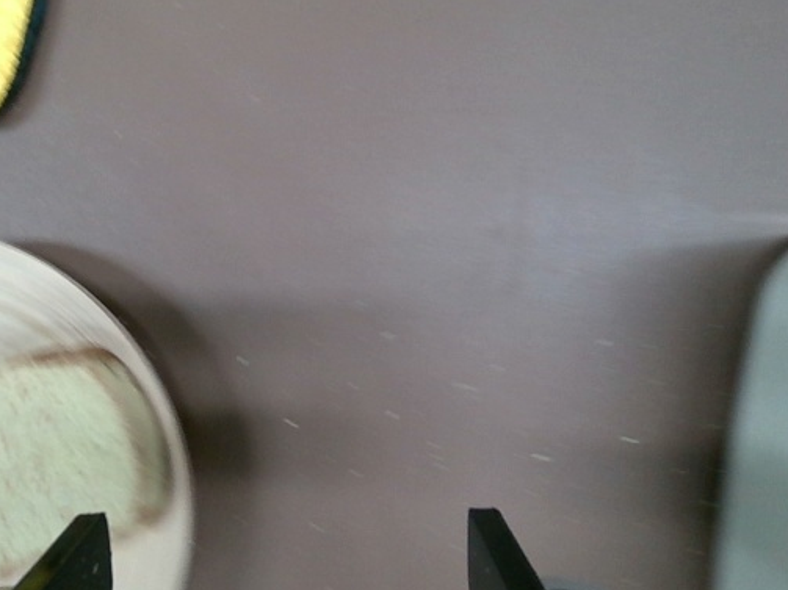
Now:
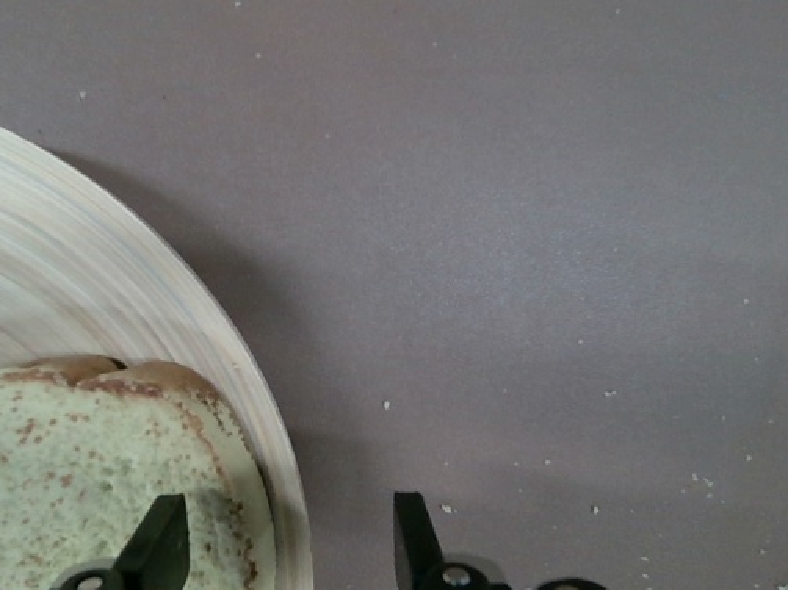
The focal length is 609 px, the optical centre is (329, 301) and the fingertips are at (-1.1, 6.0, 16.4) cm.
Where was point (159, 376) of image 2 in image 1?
[81, 354]
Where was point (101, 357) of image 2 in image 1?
[56, 349]
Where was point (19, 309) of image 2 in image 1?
[12, 330]
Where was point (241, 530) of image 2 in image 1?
[133, 431]
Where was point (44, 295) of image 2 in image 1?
[23, 321]
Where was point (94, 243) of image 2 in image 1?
[41, 288]
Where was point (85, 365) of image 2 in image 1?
[49, 354]
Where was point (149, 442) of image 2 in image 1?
[81, 390]
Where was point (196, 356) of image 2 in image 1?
[102, 341]
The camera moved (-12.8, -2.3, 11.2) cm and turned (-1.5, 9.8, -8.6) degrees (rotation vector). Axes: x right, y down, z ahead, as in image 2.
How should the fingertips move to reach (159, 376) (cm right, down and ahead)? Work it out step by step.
Match in image 1: (81, 354)
Lens distortion: small
Corrected for the turn = (81, 354) rotated by (1.5, -9.8, 8.6) degrees = (-55, 293)
Disparity in x = -55 - 159 = -214 px
Pixels from centre = -55 - 329 = -384 px
Depth = (focal length × move right - pixels from centre × move ahead) / disparity = (609 × (-12.8) - (-384) × 11.2) / (-214) = (-7795.2 - (-4300.8)) / (-214) = -3494.4 / (-214) = 16.3 cm
Right of the camera = (x - centre x) × depth / focal length = (159 - 329) × 16.3 / 609 = -4.6 cm
Down from the camera = (y - centre y) × depth / focal length = (376 - 301) × 16.3 / 609 = 2.0 cm
From the fingertips = (right, down, depth) - fingertips = (-4.6, 2.0, 16.3) - (-1.1, 6.0, 16.4) = (-3.5, -4.0, -0.1) cm
Between the fingers? no
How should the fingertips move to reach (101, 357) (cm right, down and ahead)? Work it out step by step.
Match in image 1: (56, 349)
Lens distortion: small
Corrected for the turn = (56, 349) rotated by (1.5, -9.8, 8.6) degrees = (-84, 283)
Disparity in x = -84 - 101 = -185 px
Pixels from centre = -84 - 329 = -413 px
Depth = (focal length × move right - pixels from centre × move ahead) / disparity = (609 × (-12.8) - (-413) × 11.2) / (-185) = (-7795.2 - (-4625.6)) / (-185) = -3169.6 / (-185) = 17.1 cm
Right of the camera = (x - centre x) × depth / focal length = (101 - 329) × 17.1 / 609 = -6.4 cm
Down from the camera = (y - centre y) × depth / focal length = (357 - 301) × 17.1 / 609 = 1.6 cm
From the fingertips = (right, down, depth) - fingertips = (-6.4, 1.6, 17.1) - (-1.1, 6.0, 16.4) = (-5.3, -4.4, 0.7) cm
Between the fingers? no
